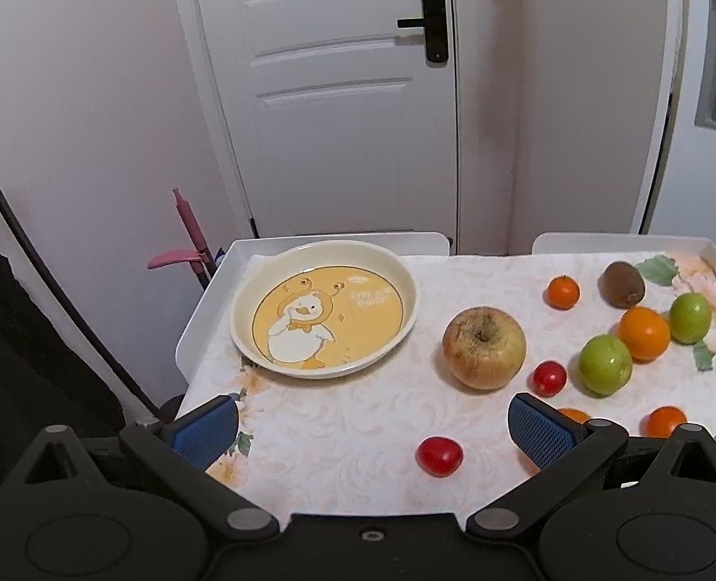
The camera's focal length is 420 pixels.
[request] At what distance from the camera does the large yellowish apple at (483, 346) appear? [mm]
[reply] Roughly 328 millimeters.
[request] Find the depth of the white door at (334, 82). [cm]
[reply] About 116.5 centimeters from the camera.
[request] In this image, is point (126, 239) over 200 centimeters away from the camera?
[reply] No.
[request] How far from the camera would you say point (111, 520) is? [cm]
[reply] It's about 5.3 centimeters away.
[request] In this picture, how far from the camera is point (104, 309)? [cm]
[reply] The camera is 82.9 centimeters from point (104, 309).
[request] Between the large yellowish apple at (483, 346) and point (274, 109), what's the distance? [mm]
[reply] About 1166 millimeters.
